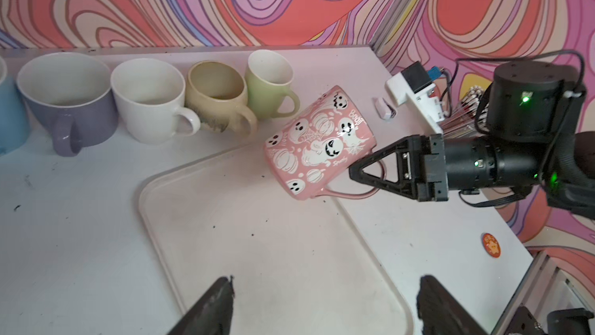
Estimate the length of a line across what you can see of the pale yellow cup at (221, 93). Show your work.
Real size: about 10.7 cm
Opposite edges: (220, 132), (223, 64)
Size in pixels = sqrt((223 - 220)^2 + (132 - 64)^2) = 68 px
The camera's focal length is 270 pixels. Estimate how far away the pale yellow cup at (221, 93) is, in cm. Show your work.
Depth = focal length * real size / size in pixels = 270 * 10.7 / 68 = 42.5 cm
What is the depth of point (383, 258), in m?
0.466
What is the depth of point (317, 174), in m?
0.304
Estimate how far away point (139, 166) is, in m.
0.382
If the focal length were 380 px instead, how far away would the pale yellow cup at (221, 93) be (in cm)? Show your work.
Depth = focal length * real size / size in pixels = 380 * 10.7 / 68 = 59.8 cm
